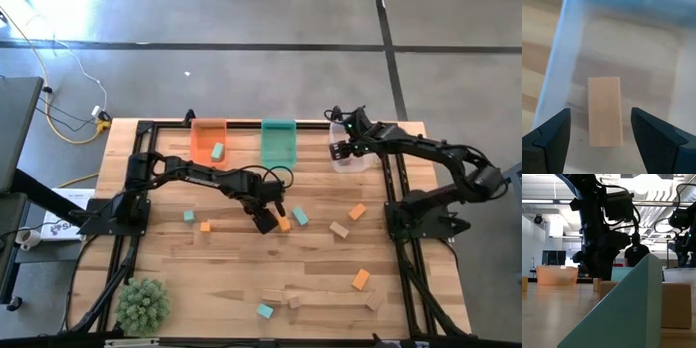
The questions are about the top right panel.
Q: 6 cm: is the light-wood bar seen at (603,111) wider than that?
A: No.
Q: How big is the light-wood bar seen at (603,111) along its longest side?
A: About 6.3 cm.
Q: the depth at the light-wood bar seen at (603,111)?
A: About 14.4 cm.
